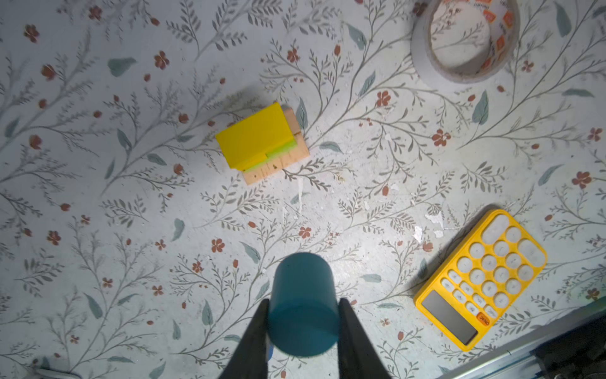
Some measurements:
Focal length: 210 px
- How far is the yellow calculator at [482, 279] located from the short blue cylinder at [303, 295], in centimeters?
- My estimate is 25.8 centimeters.
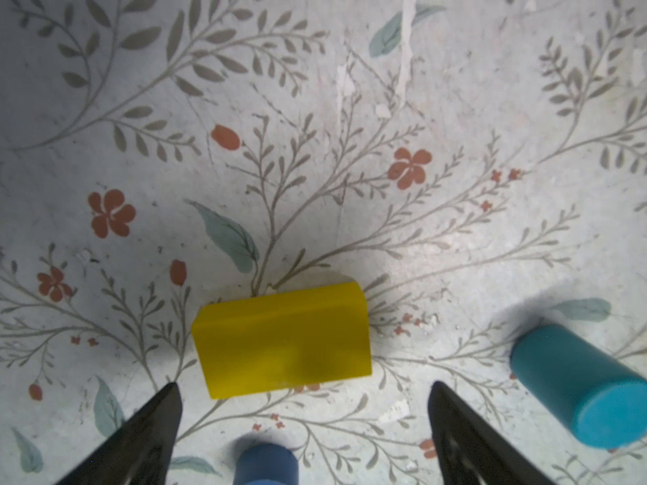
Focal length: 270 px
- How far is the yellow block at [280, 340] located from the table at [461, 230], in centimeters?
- My estimate is 7.6 centimeters.
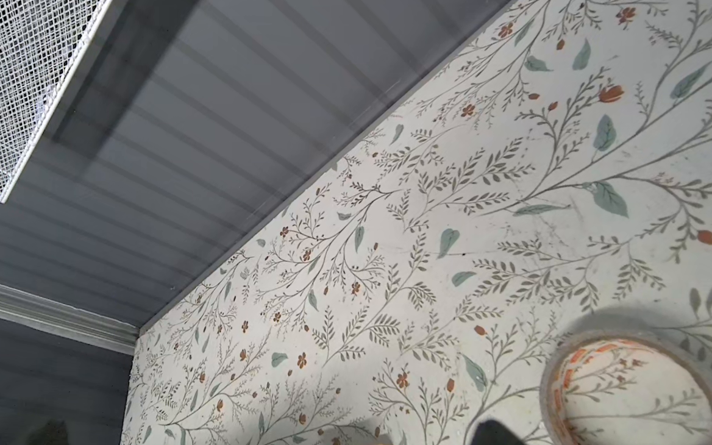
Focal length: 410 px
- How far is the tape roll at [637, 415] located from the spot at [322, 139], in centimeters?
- My estimate is 45.3 centimeters.
